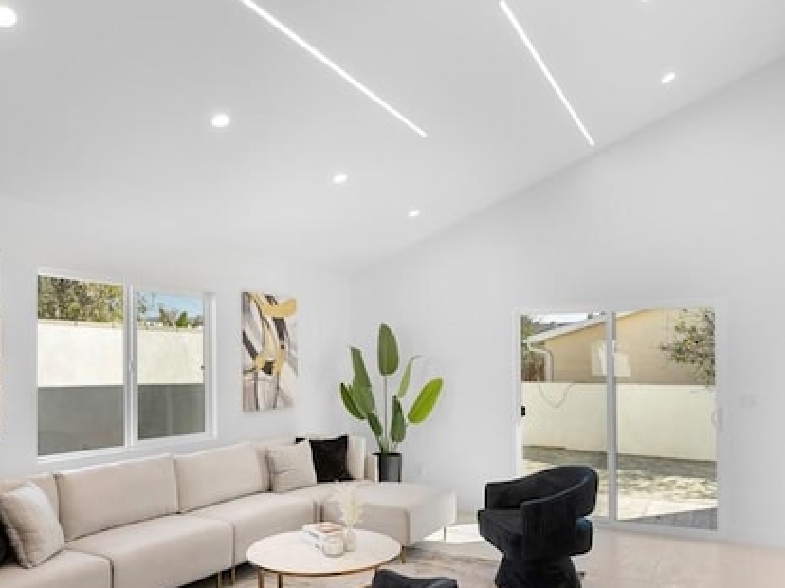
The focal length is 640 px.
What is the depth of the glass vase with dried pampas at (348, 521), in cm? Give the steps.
Endpoints: (338, 485), (356, 550)
Real size ≈ 38.4 cm
Apparent size = sqrt((356 - 338)^2 + (550 - 485)^2) = 67 px
Depth = focal length * real size / apparent size = 640 * 38.4 / 67 = 366.8 cm
